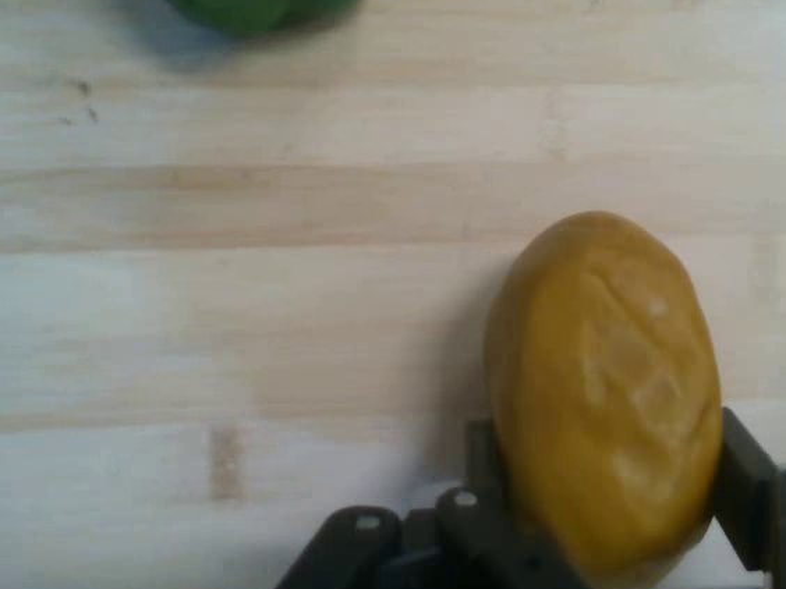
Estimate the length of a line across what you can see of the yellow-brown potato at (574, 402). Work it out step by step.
True size ≈ 4.4 cm
Opposite edges: (494, 424), (715, 364)
Size in pixels = √((715 − 494)² + (424 − 364)²) = 229 px
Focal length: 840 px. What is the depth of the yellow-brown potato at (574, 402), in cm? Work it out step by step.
Depth = focal length × true size ÷ size in pixels = 840 × 4.4 ÷ 229 = 16.1 cm
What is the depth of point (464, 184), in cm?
23.8
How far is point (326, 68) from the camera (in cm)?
24.1
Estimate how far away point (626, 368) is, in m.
0.156
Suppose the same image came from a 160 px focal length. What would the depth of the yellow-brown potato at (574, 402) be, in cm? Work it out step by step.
Depth = focal length × true size ÷ size in pixels = 160 × 4.4 ÷ 229 = 3.1 cm
